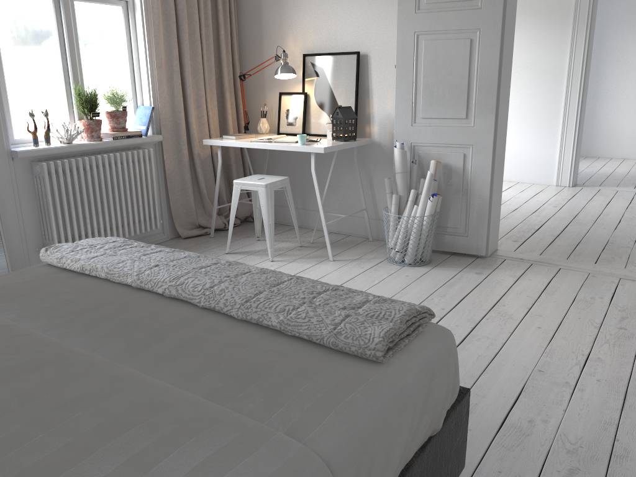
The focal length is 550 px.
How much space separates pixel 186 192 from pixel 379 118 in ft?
5.20

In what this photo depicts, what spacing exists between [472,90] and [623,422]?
7.37ft

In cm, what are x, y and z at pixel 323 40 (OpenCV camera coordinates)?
(4, -147, 414)

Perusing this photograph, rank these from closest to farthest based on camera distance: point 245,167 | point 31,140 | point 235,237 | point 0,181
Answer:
point 0,181 → point 31,140 → point 235,237 → point 245,167

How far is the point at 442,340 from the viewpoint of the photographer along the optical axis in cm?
147

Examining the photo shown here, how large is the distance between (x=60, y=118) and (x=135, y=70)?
680 mm

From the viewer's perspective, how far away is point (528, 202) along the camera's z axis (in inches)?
216

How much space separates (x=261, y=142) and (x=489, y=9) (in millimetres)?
1707

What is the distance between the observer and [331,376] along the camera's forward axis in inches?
49.6

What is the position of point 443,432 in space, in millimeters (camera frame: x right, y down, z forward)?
(332, 520, 1460)

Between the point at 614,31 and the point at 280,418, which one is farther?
the point at 614,31

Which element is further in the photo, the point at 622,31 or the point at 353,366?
the point at 622,31

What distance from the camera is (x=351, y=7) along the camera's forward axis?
3953 mm

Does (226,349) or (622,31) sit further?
(622,31)

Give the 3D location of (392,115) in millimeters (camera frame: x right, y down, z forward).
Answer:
(535, -871, 3973)

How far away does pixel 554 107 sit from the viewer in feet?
20.1

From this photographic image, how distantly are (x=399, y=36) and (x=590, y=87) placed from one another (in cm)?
599

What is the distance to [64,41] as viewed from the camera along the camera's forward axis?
139 inches

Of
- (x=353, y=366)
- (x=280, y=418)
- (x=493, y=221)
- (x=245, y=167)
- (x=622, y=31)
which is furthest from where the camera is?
(x=622, y=31)

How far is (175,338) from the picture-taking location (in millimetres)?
1417

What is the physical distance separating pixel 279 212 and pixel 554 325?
103 inches

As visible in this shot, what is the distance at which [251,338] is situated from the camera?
1.42 meters

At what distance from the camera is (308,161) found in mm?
4478
